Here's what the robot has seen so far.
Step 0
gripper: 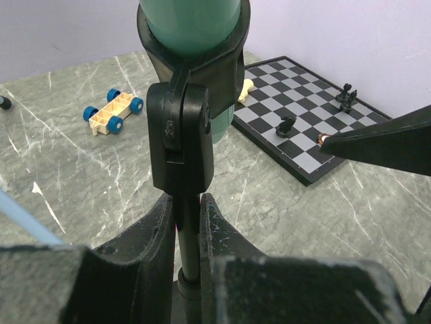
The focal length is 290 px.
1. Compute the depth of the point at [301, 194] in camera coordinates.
0.45m.
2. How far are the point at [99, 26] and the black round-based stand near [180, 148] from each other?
0.62m.
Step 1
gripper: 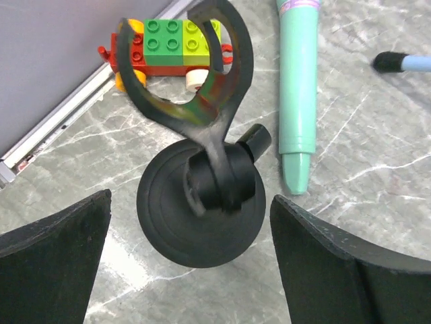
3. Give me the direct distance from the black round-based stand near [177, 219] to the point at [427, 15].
0.34m.
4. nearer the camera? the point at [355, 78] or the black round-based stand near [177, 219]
The black round-based stand near [177, 219].
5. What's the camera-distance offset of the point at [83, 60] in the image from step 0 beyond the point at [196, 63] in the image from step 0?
0.52m.
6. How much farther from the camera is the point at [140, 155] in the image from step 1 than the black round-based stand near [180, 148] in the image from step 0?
0.17m.
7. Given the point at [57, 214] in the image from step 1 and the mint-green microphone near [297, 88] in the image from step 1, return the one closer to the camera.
The point at [57, 214] in the image from step 1.
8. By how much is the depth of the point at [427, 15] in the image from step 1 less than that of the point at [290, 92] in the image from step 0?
0.31m.
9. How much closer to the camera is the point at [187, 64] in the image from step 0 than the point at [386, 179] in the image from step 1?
0.19m.
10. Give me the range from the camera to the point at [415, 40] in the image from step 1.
0.31m.
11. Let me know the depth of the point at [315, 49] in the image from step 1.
0.27m.
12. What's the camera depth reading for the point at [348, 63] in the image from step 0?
0.65m.
